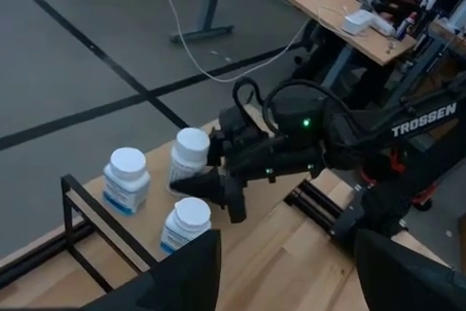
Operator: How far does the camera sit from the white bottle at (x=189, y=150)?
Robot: 16.7 inches.
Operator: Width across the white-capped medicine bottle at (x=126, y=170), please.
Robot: 2.1 inches.
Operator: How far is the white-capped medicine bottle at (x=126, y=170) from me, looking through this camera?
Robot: 15.0 inches.
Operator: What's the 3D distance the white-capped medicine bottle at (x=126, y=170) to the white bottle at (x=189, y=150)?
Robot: 3.2 inches.
